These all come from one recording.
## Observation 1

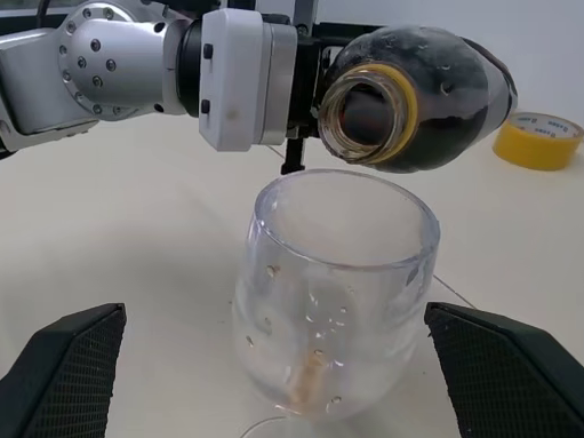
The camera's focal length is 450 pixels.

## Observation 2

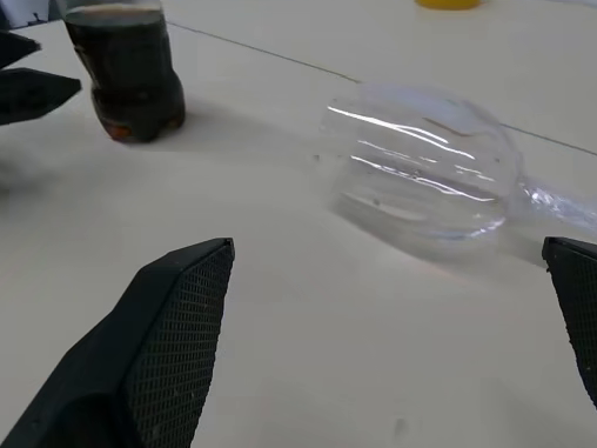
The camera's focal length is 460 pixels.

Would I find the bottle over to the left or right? left
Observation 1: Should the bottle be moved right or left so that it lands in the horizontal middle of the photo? left
